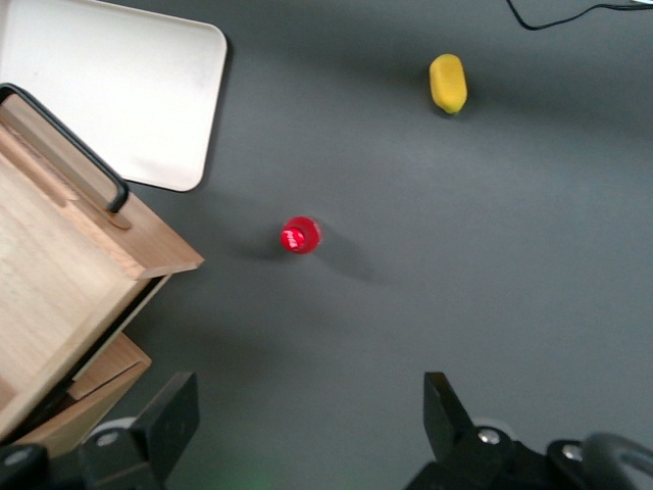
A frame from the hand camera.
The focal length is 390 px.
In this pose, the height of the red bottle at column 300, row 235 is 19.1 cm.
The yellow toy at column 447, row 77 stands 5.1 cm high.
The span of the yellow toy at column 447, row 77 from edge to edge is 4.9 cm.
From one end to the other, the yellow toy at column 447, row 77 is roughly 8.6 cm.
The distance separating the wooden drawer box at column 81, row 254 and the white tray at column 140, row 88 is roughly 33.0 cm.
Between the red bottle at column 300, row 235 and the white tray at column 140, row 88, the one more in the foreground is the red bottle.
